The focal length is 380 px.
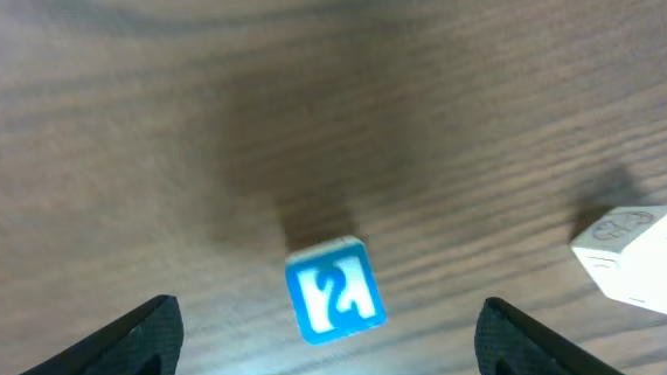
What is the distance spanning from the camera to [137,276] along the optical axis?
0.518 ft

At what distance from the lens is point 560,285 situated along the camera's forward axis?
169 millimetres

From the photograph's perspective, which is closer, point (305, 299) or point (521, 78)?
point (305, 299)

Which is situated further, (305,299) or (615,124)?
(615,124)

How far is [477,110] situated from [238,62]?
0.11 meters

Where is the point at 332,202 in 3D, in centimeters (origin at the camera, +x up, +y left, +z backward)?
(-0.7, 0.1, -16.6)

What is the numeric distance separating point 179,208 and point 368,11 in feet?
0.40

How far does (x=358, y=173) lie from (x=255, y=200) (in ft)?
0.15

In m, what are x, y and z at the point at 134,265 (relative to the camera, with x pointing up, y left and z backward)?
(-0.033, 0.084, -0.158)

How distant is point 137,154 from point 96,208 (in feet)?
0.09

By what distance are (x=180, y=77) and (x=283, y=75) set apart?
0.150 feet

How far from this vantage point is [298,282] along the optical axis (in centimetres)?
13.2

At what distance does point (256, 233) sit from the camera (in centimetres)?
16.3

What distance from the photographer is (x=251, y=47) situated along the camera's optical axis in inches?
6.65

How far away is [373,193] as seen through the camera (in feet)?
0.55

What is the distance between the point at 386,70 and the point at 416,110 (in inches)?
0.89

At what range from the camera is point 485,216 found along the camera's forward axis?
17.0 cm

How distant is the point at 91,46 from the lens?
0.17m

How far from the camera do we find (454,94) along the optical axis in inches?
6.81

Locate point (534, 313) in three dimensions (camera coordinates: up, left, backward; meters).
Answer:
(-0.055, -0.088, -0.168)
